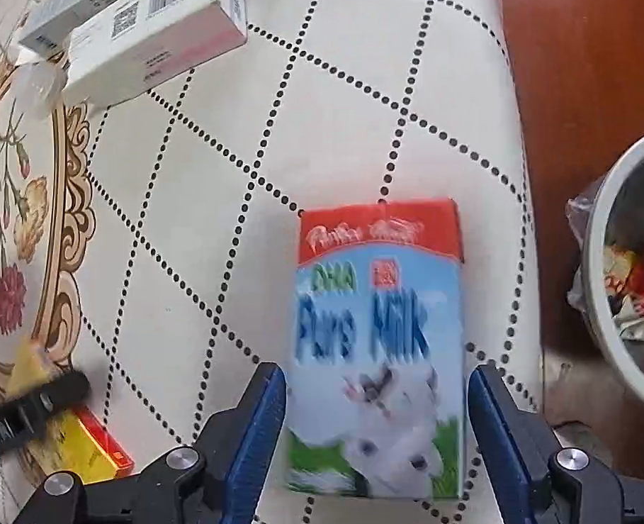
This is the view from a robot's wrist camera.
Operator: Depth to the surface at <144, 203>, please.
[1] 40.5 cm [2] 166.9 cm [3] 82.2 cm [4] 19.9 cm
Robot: 4
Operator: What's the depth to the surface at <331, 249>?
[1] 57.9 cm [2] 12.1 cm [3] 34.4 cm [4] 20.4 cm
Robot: 2
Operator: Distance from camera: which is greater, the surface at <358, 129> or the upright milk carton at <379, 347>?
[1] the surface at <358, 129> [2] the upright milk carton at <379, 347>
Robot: 1
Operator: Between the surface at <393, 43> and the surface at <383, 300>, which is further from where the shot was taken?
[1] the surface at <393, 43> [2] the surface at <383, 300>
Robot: 1
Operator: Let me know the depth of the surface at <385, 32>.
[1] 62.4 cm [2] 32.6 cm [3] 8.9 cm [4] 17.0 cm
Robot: 4
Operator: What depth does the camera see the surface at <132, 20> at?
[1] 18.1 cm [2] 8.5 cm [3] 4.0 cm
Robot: 1
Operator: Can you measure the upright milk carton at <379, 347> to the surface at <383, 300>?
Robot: 1.2 cm
